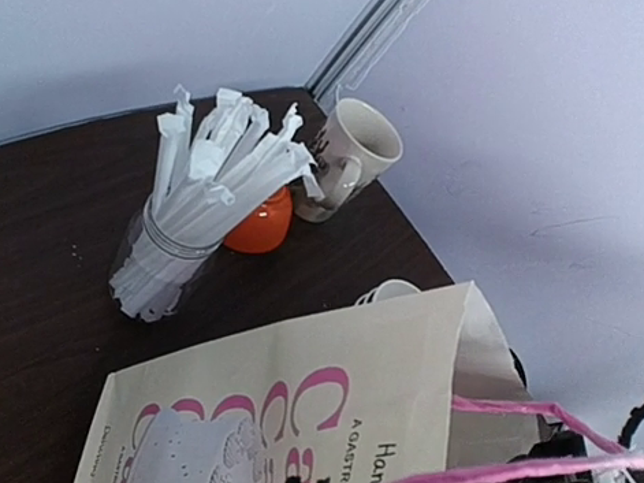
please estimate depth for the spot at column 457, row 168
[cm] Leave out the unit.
68.7
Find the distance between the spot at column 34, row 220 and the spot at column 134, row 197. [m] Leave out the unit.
0.109
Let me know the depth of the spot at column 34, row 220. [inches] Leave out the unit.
14.6
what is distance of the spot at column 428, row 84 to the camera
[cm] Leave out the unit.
67.0
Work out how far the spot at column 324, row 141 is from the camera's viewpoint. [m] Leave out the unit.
0.493
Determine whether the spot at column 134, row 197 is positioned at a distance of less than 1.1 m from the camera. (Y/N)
Y
